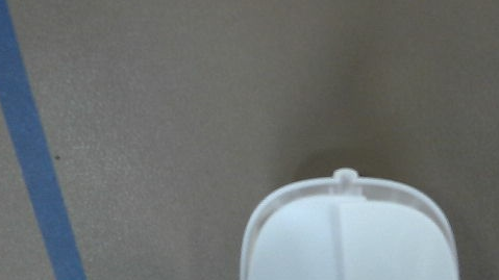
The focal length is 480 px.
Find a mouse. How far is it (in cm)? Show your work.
Pixel: (348, 270)
Edges: (241, 262), (457, 262)
Span in pixels = 457 - 241 = 216 px
Physical span ~ 6.4 cm
Distance = focal length * physical span / span in pixels = 480 * 6.4 / 216 = 14.2 cm
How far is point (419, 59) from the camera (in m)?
0.13
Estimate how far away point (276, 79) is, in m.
0.13
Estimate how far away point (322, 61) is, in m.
0.13
